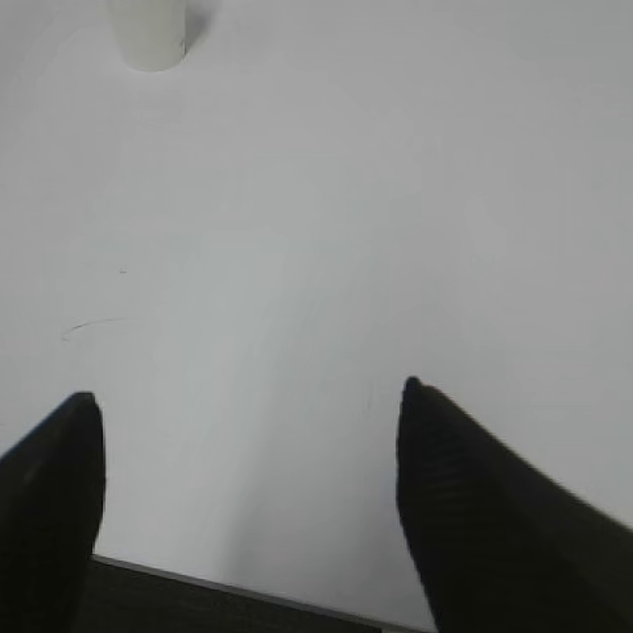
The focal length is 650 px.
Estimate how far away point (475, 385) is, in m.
0.367
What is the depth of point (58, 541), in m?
0.094
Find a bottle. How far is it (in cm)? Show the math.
Location: (149, 27)
Endpoints: (115, 35), (185, 35)
Apparent size = 185 - 115 = 70 px
Physical size ≈ 5.8 cm
Depth = focal length × physical size / apparent size = 650 × 5.8 / 70 = 53.9 cm
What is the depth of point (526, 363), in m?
0.376
